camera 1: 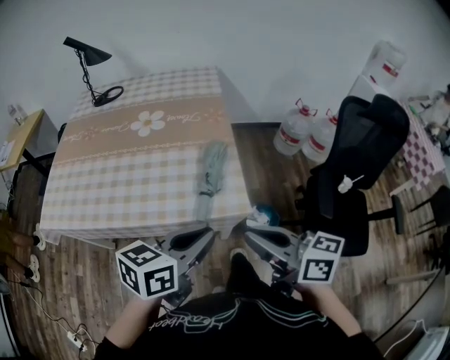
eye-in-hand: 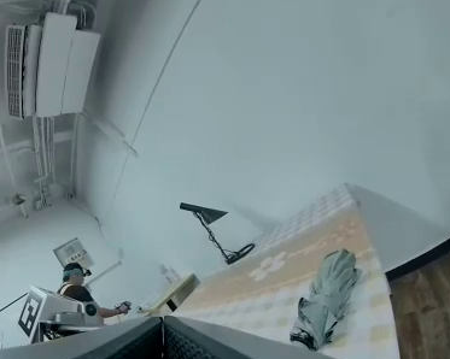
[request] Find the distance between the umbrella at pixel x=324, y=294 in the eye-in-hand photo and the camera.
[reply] ~0.29m
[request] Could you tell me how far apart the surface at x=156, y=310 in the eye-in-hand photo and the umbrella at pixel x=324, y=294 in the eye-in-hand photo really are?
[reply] ~1.63m
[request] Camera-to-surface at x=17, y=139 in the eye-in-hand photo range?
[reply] ~1.32m
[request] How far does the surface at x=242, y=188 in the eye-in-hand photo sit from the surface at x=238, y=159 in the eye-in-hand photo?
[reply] ~0.20m
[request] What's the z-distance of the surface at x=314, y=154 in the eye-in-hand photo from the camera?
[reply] ~1.07m
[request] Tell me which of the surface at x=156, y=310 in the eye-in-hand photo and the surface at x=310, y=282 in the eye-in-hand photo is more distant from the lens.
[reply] The surface at x=156, y=310 in the eye-in-hand photo
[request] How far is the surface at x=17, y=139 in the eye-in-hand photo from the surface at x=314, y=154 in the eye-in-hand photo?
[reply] ~2.90m
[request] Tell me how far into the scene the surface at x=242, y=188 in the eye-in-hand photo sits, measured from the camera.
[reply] ~1.31m
